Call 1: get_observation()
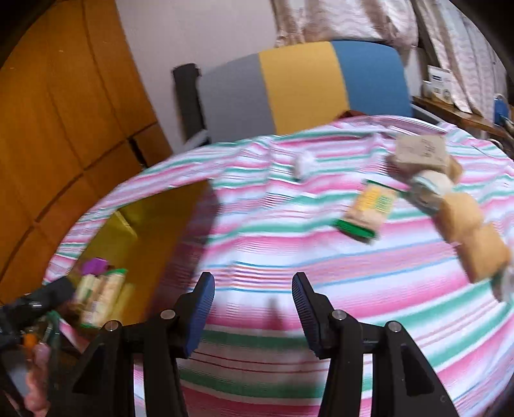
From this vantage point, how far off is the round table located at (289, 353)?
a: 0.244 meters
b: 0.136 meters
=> b: 0.136 meters
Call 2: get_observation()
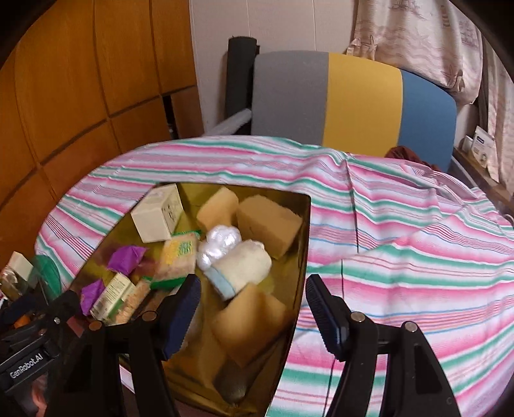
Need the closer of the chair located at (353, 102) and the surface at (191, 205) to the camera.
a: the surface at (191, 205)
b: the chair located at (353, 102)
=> a: the surface at (191, 205)
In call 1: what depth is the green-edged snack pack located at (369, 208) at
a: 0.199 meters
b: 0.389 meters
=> a: 0.199 meters
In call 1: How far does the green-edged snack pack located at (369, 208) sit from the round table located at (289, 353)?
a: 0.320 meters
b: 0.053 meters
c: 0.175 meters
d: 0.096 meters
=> c: 0.175 meters
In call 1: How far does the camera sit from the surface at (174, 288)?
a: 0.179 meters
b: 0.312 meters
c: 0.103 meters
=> a: 0.179 meters
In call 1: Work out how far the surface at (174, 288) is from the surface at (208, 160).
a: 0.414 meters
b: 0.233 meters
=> a: 0.414 meters
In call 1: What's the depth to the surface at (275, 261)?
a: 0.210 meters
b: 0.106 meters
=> a: 0.210 meters
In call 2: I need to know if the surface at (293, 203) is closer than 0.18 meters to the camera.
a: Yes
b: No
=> b: No
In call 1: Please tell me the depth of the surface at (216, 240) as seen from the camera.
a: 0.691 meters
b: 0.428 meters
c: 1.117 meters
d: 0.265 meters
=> d: 0.265 meters
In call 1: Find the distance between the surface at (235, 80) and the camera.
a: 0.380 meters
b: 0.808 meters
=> b: 0.808 meters
